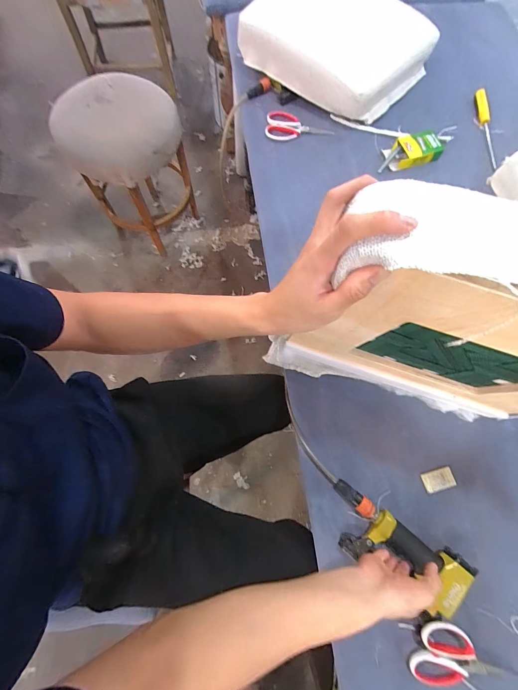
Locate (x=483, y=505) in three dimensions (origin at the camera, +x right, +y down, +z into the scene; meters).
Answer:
(0.450, 0.322, 0.595)

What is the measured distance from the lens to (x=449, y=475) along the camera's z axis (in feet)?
1.915

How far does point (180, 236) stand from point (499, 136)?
4.560 ft

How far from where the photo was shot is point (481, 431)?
619mm

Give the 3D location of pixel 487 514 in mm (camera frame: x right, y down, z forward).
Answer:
(456, 339, 592)

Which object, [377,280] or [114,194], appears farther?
[114,194]

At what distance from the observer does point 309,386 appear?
617 millimetres

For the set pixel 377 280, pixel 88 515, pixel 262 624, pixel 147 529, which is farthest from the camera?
pixel 147 529

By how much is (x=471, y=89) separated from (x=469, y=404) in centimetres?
99.6

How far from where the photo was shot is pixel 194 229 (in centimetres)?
167.0

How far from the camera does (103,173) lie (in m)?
1.104

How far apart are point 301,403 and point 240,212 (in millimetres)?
1394

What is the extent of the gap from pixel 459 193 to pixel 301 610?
48.1cm

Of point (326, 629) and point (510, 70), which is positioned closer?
point (326, 629)

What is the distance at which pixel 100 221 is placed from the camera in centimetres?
165.6

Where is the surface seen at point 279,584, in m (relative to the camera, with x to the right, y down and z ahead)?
(0.028, 0.320, 0.396)

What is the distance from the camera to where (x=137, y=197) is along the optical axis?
3.802 ft

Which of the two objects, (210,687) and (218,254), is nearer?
(210,687)

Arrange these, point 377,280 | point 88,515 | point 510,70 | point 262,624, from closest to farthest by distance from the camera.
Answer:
point 377,280
point 262,624
point 88,515
point 510,70

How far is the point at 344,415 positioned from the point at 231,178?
1710 millimetres

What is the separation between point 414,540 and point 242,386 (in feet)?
1.371

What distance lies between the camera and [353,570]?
405 millimetres

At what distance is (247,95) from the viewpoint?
0.863 metres
